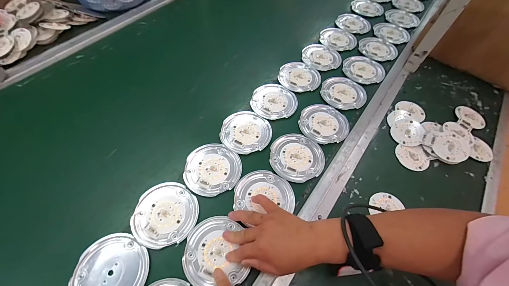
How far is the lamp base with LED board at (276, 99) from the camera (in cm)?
51.9
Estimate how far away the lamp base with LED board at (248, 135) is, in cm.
47.4
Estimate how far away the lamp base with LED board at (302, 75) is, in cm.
56.5
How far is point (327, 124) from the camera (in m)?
0.481
